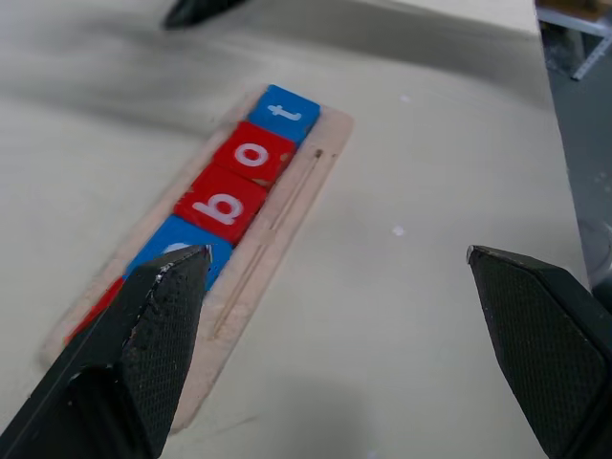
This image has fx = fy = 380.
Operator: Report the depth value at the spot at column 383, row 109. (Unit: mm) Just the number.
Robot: 221
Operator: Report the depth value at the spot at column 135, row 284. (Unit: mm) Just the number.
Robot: 70
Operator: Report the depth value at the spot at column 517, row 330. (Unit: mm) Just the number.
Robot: 78
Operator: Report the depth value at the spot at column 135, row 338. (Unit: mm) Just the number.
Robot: 61
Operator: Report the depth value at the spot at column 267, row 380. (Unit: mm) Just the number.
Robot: 139
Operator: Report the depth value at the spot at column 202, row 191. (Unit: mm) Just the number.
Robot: 168
